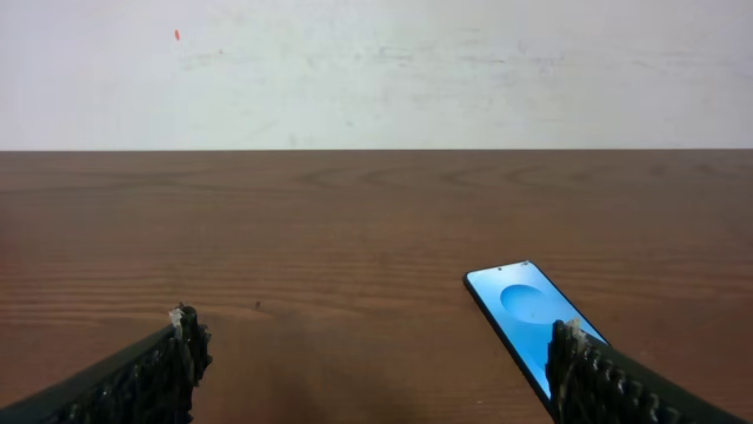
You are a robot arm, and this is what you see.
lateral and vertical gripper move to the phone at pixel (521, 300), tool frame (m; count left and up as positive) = (-0.121, -0.138)
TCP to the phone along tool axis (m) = 0.188
